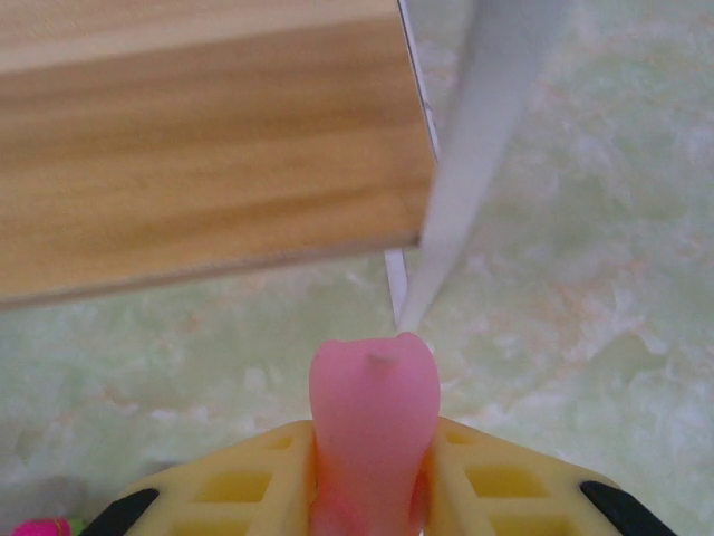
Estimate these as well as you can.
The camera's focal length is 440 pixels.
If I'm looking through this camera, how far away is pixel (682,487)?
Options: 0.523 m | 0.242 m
0.242 m
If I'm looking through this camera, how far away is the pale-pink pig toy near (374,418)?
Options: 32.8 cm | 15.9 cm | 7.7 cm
7.7 cm
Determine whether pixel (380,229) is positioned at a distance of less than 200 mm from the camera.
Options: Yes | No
Yes
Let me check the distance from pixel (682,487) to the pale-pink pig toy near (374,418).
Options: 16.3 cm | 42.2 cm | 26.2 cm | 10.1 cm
26.2 cm
